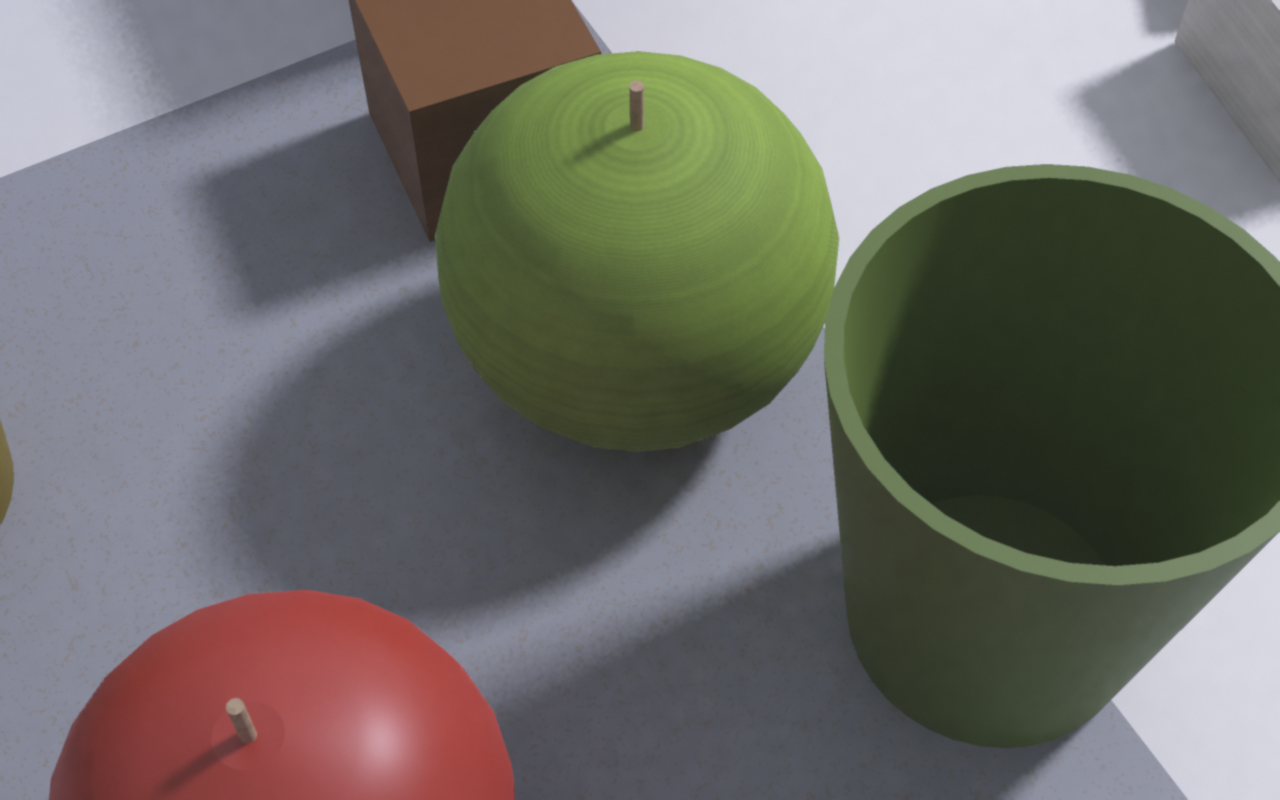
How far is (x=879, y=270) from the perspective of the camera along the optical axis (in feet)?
0.953

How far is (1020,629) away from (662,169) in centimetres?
10.2

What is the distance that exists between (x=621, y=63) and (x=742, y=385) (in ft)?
0.211

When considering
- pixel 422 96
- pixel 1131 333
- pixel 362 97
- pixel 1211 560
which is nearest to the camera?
pixel 1211 560

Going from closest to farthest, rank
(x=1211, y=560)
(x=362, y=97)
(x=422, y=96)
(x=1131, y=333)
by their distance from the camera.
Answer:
(x=1211, y=560) < (x=1131, y=333) < (x=422, y=96) < (x=362, y=97)

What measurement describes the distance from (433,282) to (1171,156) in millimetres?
171

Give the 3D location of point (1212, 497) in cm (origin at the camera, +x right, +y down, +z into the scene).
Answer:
(9.8, 1.7, 30.6)

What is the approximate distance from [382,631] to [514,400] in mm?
70

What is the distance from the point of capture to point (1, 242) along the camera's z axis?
0.397 meters

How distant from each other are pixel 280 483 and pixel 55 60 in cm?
13.6

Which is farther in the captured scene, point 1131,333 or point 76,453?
point 76,453

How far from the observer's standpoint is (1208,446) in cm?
30.8

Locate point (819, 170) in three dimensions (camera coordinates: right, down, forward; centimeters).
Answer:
(3.4, -4.4, 34.0)

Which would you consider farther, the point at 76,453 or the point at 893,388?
the point at 76,453

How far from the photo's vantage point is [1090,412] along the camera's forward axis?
33.1cm

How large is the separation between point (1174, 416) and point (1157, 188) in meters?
0.044

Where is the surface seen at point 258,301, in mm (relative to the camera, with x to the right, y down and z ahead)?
(-83, -21, 388)

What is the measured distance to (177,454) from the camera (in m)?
0.367

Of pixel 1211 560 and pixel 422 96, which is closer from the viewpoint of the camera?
pixel 1211 560

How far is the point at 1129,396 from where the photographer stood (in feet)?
1.057

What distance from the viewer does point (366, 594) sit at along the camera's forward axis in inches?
13.73

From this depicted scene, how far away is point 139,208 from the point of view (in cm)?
40.3

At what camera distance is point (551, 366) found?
323mm
